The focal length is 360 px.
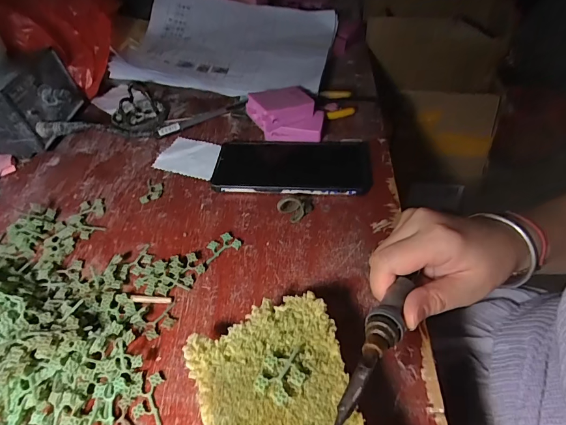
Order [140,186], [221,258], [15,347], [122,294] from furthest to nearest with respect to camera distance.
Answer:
[140,186]
[221,258]
[122,294]
[15,347]

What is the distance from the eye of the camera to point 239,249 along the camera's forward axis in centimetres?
33.5

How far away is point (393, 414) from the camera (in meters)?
0.236

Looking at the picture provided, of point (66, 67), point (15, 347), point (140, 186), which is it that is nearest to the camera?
point (15, 347)

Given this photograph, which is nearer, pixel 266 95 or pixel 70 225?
pixel 70 225

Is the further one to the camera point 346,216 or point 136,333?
point 346,216

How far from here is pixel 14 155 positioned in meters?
0.448

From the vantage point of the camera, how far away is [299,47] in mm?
581

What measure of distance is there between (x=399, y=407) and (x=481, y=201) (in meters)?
1.846

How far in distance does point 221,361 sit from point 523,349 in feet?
0.850

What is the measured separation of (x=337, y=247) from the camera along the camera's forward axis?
0.330m

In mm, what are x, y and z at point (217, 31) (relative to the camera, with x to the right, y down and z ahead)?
(-105, -288, 580)

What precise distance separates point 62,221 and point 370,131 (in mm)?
355

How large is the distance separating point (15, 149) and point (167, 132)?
0.591 feet

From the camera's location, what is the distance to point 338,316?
0.281m

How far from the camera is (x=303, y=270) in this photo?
1.036 feet

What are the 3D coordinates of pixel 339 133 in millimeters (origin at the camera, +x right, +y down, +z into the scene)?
(69, -97, 444)

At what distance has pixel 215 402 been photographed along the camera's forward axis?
0.208m

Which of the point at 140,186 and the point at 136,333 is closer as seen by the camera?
the point at 136,333

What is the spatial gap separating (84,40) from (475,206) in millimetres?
1845

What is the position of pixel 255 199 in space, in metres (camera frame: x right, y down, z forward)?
(-0.029, -0.013, 0.384)

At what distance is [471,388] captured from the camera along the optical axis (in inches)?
12.64

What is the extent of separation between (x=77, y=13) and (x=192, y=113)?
0.228m
